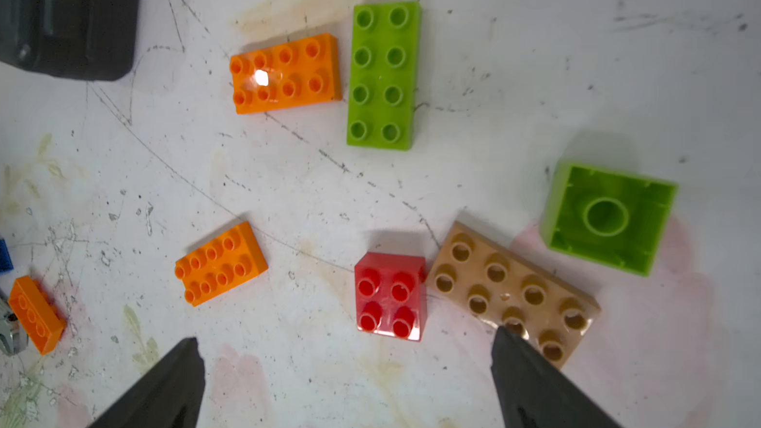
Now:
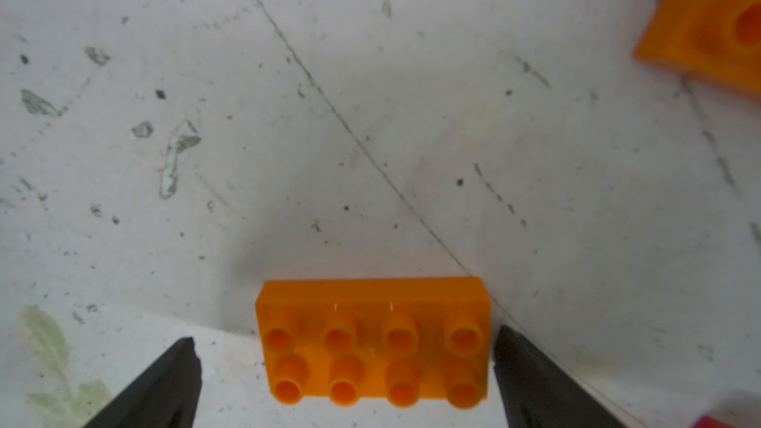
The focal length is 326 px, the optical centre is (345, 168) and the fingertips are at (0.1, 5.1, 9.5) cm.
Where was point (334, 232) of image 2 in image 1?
[198, 224]
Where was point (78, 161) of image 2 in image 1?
[125, 233]
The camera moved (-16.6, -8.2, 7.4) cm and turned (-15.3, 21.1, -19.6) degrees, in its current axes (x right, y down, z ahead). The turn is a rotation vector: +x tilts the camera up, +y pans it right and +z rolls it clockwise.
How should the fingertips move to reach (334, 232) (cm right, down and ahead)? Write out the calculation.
In image 1: (198, 224)
Lens distortion: small
Corrected for the turn = (198, 224) rotated by (15.3, -21.1, 19.6) degrees = (15, 46)
Parallax in x = 15 − 334 = -319 px
Pixels from centre = 15 − 345 = -330 px
Depth = (focal length × move right − pixels from centre × move ahead) / parallax = (326 × (-16.6) − (-330) × 7.4) / (-319) = (-5411.6 − (-2442)) / (-319) = -2969.6 / (-319) = 9.3 cm
Right of the camera = (x − centre x) × depth / focal length = (334 − 345) × 9.3 / 326 = -0.3 cm
Down from the camera = (y − centre y) × depth / focal length = (232 − 168) × 9.3 / 326 = 1.8 cm
Offset = (right, down, depth) − fingertips = (-0.3, 1.8, 9.3) − (0.1, 5.1, 9.5) = (-0.4, -3.3, -0.2) cm
Between the fingers? no
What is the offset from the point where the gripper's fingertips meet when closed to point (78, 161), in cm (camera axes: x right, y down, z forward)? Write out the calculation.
In image 1: (125, 233)
Lens distortion: small
Corrected for the turn = (125, 233) rotated by (15.3, -21.1, 19.6) degrees = (-126, 13)
Parallax in x = -126 − 78 = -204 px
Pixels from centre = -126 − 345 = -471 px
Depth = (focal length × move right − pixels from centre × move ahead) / parallax = (326 × (-16.6) − (-471) × 7.4) / (-204) = (-5411.6 − (-3485.4)) / (-204) = -1926.2 / (-204) = 9.4 cm
Right of the camera = (x − centre x) × depth / focal length = (78 − 345) × 9.4 / 326 = -7.7 cm
Down from the camera = (y − centre y) × depth / focal length = (161 − 168) × 9.4 / 326 = -0.2 cm
Offset = (right, down, depth) − fingertips = (-7.7, -0.2, 9.4) − (0.1, 5.1, 9.5) = (-7.8, -5.3, -0.1) cm
Between the fingers? no
